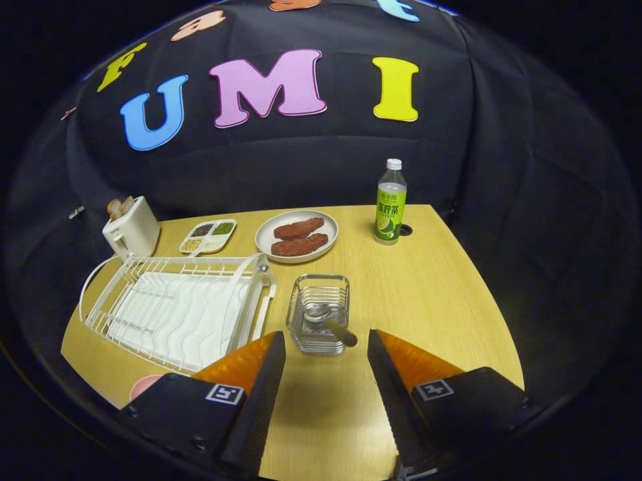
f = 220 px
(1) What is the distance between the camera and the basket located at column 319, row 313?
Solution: 299 mm.
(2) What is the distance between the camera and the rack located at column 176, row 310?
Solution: 335 mm.
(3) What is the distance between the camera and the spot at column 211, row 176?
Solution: 645 mm.
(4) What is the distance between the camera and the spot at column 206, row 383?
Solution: 62 mm.
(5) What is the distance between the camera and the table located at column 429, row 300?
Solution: 338 mm.
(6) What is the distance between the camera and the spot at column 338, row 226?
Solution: 519 mm.
